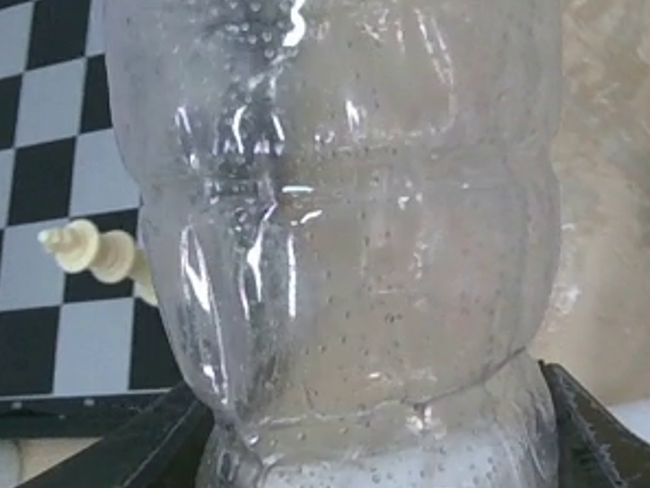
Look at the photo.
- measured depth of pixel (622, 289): 26 cm
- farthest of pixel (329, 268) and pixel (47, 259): Pixel (47, 259)
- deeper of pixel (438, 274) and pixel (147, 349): Pixel (147, 349)
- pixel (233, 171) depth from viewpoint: 9 cm
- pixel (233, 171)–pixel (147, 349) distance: 25 cm
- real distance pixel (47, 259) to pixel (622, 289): 23 cm
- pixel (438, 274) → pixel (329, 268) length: 1 cm
